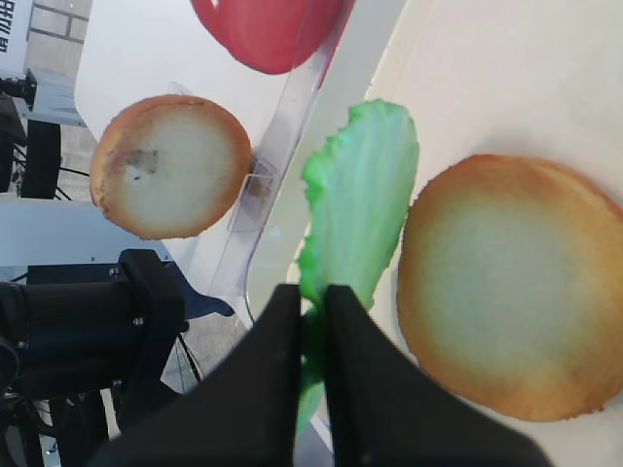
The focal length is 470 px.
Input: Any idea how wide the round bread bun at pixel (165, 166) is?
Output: Approximately 9.1 centimetres.
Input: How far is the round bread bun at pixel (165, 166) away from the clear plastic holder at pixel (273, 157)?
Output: Somewhere around 6.8 centimetres.
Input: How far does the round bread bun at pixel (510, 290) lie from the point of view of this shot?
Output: Depth: 17.7 centimetres.
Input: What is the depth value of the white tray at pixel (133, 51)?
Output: The depth is 48.5 centimetres.
